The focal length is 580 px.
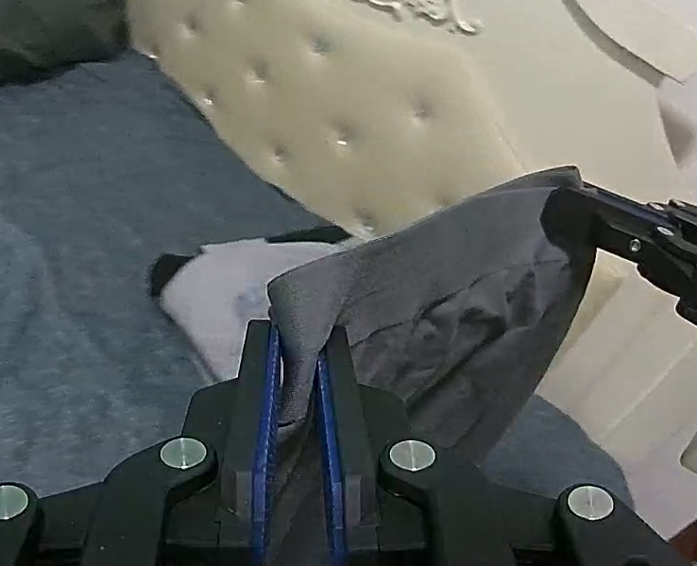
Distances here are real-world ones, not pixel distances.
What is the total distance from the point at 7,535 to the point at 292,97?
89.6 cm

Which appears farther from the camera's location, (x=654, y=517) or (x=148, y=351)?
(x=654, y=517)

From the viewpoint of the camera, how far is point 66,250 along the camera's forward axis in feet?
2.282

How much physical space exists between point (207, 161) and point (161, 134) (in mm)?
98

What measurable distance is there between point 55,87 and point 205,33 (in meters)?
0.299

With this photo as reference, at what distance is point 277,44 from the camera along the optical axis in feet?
2.869

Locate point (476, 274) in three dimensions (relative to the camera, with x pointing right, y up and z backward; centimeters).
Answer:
(3.8, 0.2, -17.1)

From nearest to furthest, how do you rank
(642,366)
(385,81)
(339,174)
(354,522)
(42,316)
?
(354,522) < (42,316) < (642,366) < (385,81) < (339,174)

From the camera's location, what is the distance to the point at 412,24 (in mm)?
744

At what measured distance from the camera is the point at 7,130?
800 millimetres

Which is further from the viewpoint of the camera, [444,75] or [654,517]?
[654,517]

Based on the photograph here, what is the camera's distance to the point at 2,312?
58.2 centimetres

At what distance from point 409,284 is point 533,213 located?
0.073 meters

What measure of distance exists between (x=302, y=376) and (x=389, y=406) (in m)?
0.022

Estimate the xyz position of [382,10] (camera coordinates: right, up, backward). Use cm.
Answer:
(5.3, 38.2, -76.0)

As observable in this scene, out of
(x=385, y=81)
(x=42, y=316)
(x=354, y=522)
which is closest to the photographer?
(x=354, y=522)

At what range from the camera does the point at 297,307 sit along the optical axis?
0.117 m

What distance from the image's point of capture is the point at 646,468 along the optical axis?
2.652 ft

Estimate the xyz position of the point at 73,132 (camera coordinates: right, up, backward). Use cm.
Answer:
(-45.7, 23.9, -86.5)

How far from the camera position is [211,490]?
81 mm

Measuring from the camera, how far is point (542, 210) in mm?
200

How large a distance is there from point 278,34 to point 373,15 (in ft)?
0.593

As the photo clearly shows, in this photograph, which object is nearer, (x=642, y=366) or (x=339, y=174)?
(x=642, y=366)
